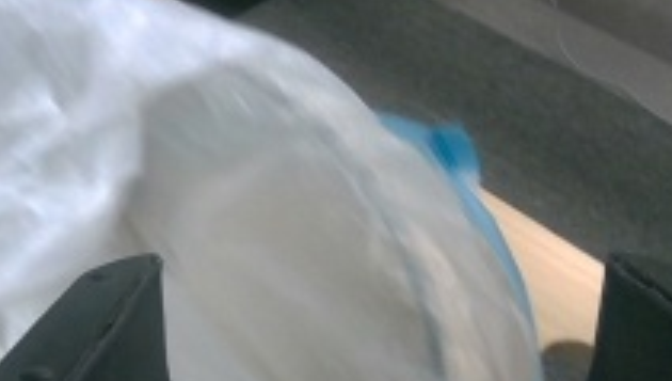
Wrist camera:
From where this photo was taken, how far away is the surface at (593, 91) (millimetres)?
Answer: 1614 millimetres
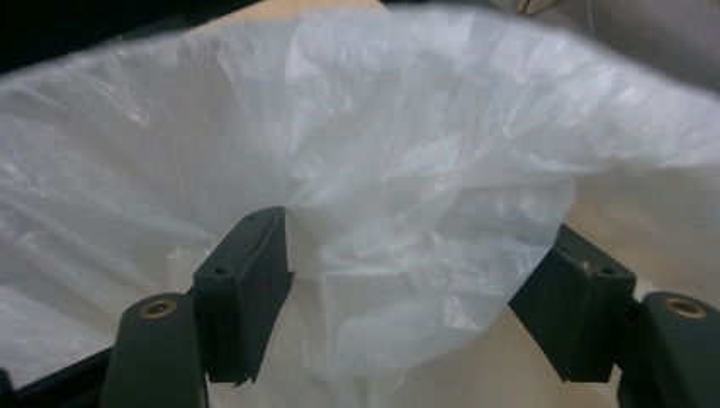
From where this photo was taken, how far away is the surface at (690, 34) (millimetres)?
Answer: 1525 millimetres
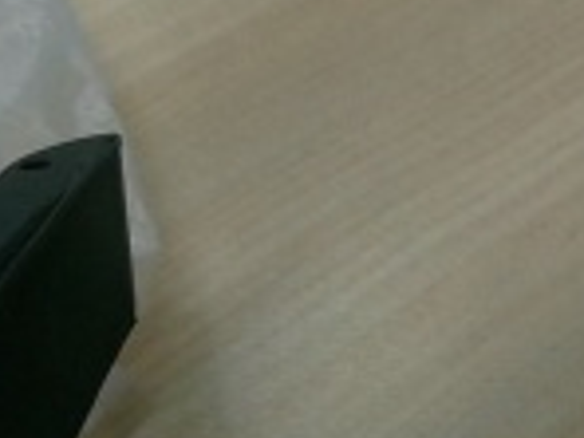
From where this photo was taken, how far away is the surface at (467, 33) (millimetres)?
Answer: 145 millimetres
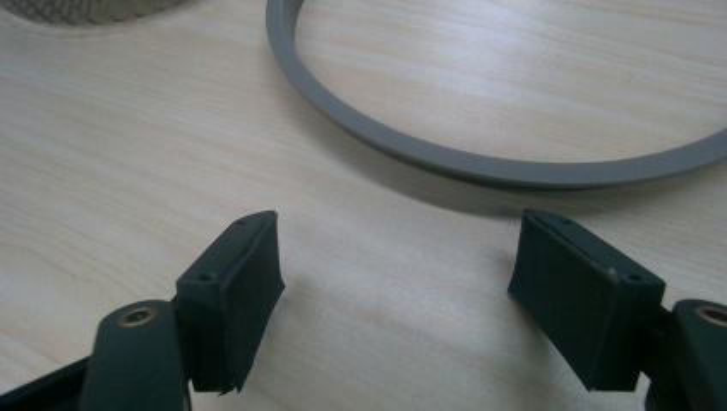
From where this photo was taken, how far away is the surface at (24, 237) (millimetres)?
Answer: 130 millimetres
